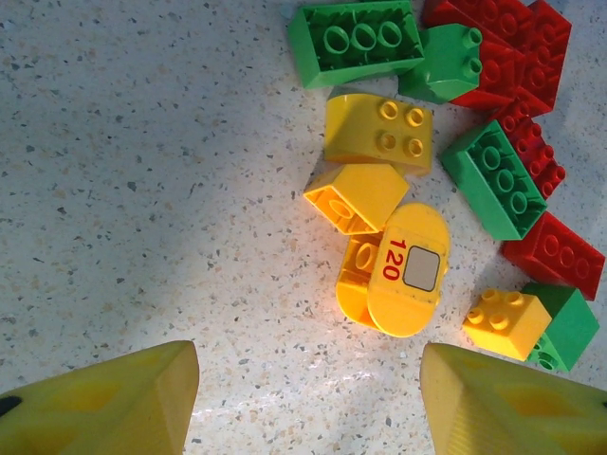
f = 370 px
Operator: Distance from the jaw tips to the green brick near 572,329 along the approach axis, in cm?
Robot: 9.6 centimetres
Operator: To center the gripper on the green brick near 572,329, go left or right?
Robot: Right
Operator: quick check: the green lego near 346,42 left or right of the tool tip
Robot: Right
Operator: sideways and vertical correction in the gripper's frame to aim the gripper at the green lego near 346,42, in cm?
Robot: 1.7 centimetres to the right, 7.2 centimetres up
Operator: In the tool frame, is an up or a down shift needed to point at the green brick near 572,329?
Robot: Down
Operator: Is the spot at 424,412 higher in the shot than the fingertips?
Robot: Nope
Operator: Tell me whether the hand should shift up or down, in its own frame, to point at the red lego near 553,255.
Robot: Down
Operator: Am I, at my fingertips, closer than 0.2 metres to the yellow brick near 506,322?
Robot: Yep
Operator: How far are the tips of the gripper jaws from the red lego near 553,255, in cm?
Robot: 19.6 centimetres
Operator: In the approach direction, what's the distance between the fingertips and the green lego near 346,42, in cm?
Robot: 12.8 centimetres
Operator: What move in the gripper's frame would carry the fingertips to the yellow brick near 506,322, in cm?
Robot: 10.7 centimetres to the right, 6.4 centimetres down, 8.8 centimetres forward
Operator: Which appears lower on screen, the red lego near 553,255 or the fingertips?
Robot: The fingertips
